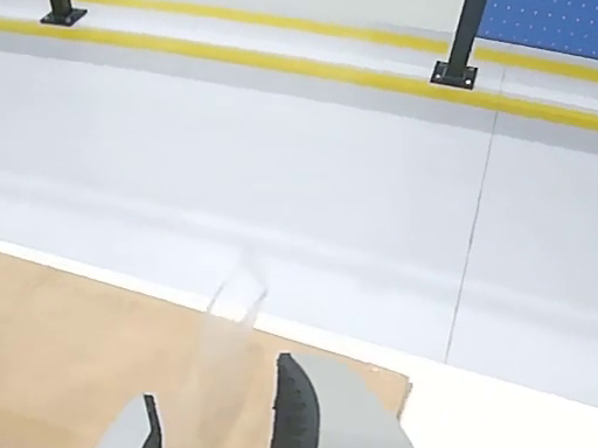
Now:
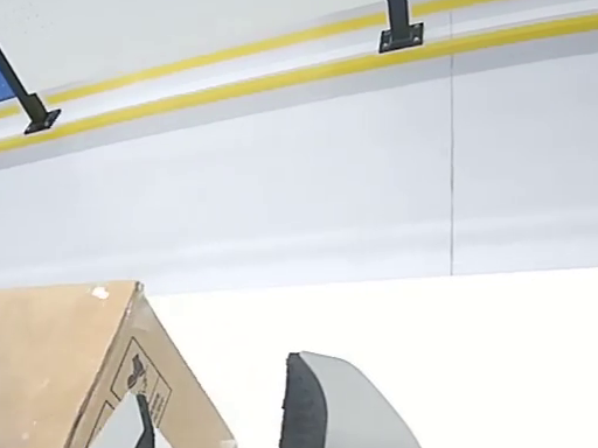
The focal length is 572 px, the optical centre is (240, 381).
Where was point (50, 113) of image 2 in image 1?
[75, 11]
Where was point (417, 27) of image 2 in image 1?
[472, 70]
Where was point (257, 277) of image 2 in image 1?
[260, 267]
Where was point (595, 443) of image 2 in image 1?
out of view
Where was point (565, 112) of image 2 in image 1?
[585, 208]
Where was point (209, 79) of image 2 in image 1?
[254, 41]
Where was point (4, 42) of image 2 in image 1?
out of view
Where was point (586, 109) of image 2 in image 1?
out of view
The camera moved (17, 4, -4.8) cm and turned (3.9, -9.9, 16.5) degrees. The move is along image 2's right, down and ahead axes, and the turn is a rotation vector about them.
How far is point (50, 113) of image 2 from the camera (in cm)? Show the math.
Match in image 1: (75, 11)
Lens distortion: too large to triangulate
Depth ≈ 226.5 cm
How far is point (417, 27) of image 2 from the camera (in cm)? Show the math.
Match in image 1: (472, 70)
Lens distortion: too large to triangulate
Depth ≈ 179.7 cm
